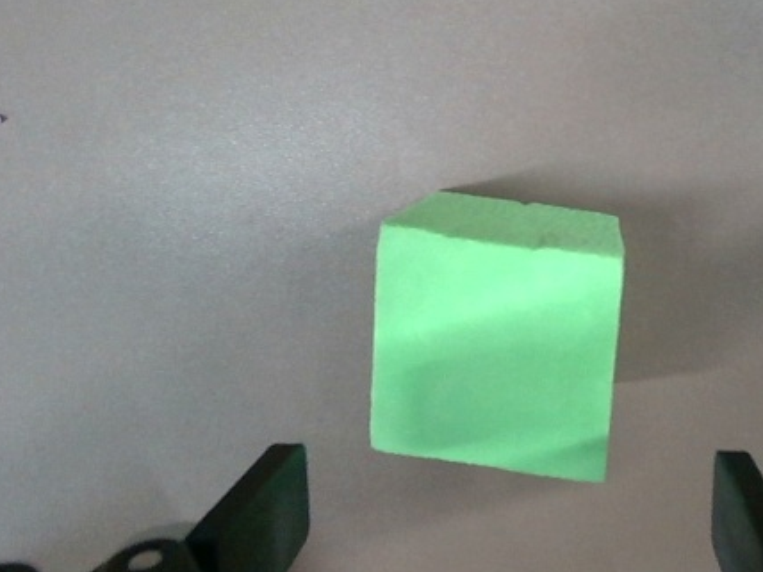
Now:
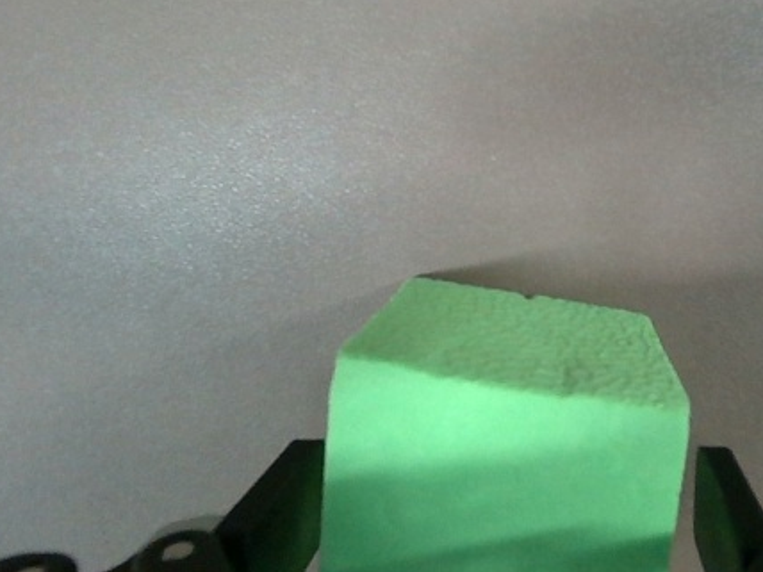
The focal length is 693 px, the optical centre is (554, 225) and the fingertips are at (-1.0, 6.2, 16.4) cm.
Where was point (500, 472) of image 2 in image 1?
[492, 308]
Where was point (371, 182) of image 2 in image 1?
[403, 119]
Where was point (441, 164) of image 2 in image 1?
[456, 103]
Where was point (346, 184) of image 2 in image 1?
[384, 121]
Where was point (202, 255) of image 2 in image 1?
[278, 180]
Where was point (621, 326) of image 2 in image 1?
[592, 220]
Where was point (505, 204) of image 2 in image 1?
[508, 132]
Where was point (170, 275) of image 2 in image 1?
[253, 197]
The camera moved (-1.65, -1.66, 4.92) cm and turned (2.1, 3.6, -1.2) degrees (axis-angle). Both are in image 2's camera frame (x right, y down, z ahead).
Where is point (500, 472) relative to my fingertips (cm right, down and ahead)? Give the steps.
In image 1: (492, 308)
Lens distortion: small
Corrected for the turn = (492, 308) rotated by (-2.1, -3.6, 1.2) degrees = (445, 333)
Parallax in y = 333 - 472 = -139 px
Pixels from centre = 333 - 225 = 108 px
Depth = (focal length * move down - pixels from centre * move ahead) / parallax = (693 * (-1.66) - 108 * 4.92) / (-139) = (-1150.38 - 531.36) / (-139) = -1681.74 / (-139) = 12.1 cm
Right of the camera = (x - centre x) * depth / focal length = (500 - 554) * 12.1 / 693 = -0.9 cm
Down from the camera = (y - centre y) * depth / focal length = (472 - 225) * 12.1 / 693 = 4.3 cm
Offset = (right, down, depth) - fingertips = (-0.9, 4.3, 12.1) - (-1.0, 6.2, 16.4) = (0.1, -1.9, -4.3) cm
Between the fingers? no
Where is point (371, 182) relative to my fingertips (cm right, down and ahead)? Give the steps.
In image 1: (403, 119)
Lens distortion: small
Corrected for the turn = (403, 119) rotated by (-2.1, -3.6, 1.2) degrees = (360, 140)
Parallax in y = 140 - 182 = -42 px
Pixels from centre = 140 - 225 = -85 px
Depth = (focal length * move down - pixels from centre * move ahead) / parallax = (693 * (-1.66) - (-85) * 4.92) / (-42) = (-1150.38 - (-418.2)) / (-42) = -732.18 / (-42) = 17.4 cm
Right of the camera = (x - centre x) * depth / focal length = (371 - 554) * 17.4 / 693 = -4.6 cm
Down from the camera = (y - centre y) * depth / focal length = (182 - 225) * 17.4 / 693 = -1.1 cm
Offset = (right, down, depth) - fingertips = (-4.6, -1.1, 17.4) - (-1.0, 6.2, 16.4) = (-3.6, -7.3, 1.0) cm
Between the fingers? no
